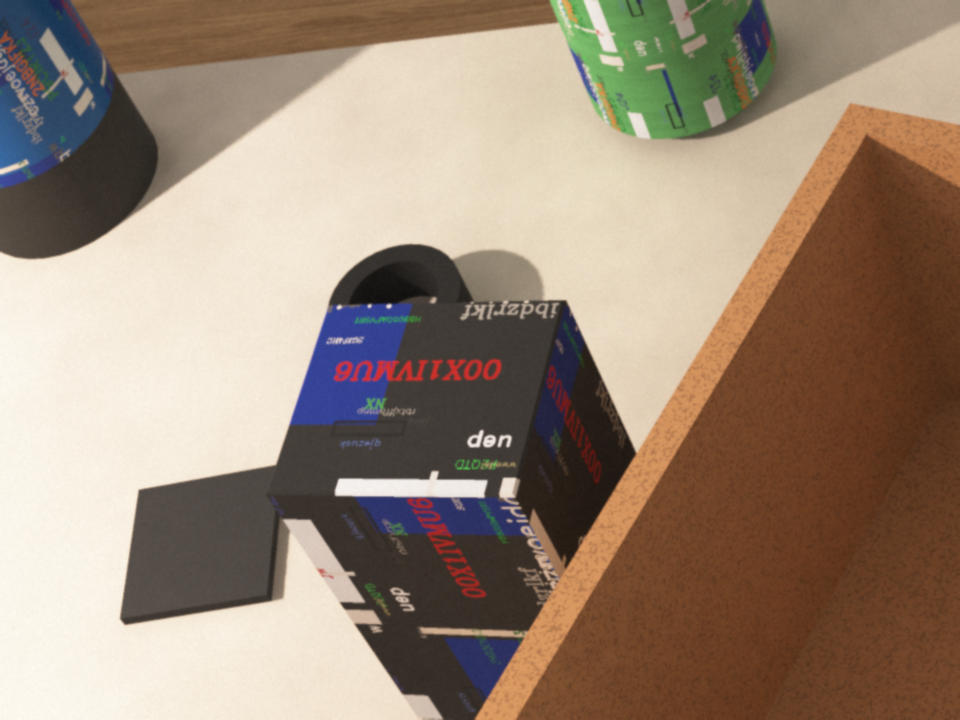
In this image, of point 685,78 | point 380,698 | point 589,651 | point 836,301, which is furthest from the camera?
point 685,78

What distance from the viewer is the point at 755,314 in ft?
1.908

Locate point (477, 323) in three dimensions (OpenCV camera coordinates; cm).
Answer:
(-0.1, -1.0, 61.0)

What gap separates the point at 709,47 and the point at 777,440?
0.200m

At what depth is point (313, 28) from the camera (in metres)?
2.151

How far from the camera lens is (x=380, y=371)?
61.0cm

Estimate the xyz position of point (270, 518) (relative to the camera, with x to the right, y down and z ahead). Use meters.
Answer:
(-0.068, 0.051, 0.746)

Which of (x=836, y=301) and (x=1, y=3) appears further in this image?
(x=1, y=3)

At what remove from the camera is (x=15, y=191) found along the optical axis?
2.748ft

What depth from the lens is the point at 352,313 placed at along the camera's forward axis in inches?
24.67

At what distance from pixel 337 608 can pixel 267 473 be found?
61 millimetres

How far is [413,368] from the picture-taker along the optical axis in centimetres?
60.7

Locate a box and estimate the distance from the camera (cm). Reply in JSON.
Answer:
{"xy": [448, 480], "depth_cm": 58.0}

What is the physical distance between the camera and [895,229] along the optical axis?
635mm

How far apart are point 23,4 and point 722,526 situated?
13.49 inches

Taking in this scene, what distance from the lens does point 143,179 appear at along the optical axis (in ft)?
2.849

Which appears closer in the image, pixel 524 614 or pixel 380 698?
pixel 524 614

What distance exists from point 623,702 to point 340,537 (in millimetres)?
89
